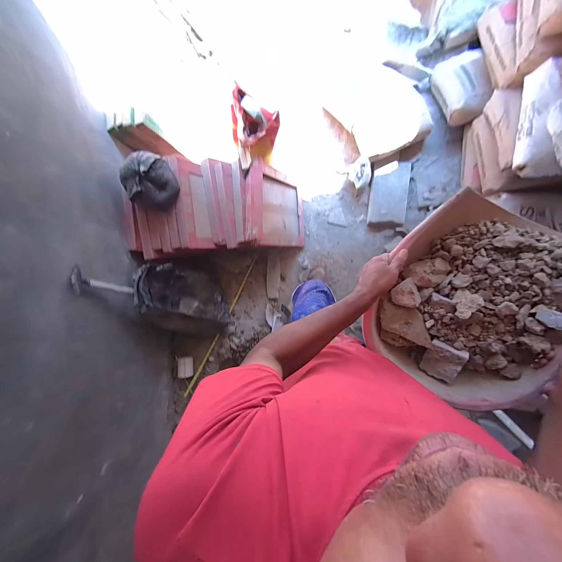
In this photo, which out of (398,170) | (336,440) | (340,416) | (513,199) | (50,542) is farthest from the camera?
(398,170)

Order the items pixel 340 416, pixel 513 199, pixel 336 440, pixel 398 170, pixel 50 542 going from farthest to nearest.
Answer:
pixel 398 170 > pixel 513 199 > pixel 50 542 > pixel 340 416 > pixel 336 440

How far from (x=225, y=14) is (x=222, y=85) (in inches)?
19.30

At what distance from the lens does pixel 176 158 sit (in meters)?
1.069

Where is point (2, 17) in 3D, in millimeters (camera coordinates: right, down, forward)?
(-804, -761, 703)

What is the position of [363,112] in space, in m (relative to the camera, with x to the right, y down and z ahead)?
(0.456, -0.929, 1.341)

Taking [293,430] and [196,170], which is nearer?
[293,430]

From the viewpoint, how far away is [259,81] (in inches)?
60.25

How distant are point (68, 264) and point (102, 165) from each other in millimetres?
444

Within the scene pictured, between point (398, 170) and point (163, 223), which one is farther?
point (398, 170)

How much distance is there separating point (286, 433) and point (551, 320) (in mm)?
588

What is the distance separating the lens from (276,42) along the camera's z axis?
59.41 inches

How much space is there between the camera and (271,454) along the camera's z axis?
0.202 m

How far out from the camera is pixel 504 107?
3.317 feet

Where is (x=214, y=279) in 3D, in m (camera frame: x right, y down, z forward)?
(-0.378, -0.006, 1.373)

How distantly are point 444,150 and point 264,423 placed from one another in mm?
1658

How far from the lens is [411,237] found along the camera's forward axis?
20.23 inches

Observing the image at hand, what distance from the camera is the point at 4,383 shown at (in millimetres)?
679

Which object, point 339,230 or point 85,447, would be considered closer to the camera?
point 85,447

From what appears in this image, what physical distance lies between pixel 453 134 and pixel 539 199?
51.6 centimetres

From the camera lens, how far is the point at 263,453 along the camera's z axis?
203mm

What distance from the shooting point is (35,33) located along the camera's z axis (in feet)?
2.580

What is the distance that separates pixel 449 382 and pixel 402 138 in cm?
120.3
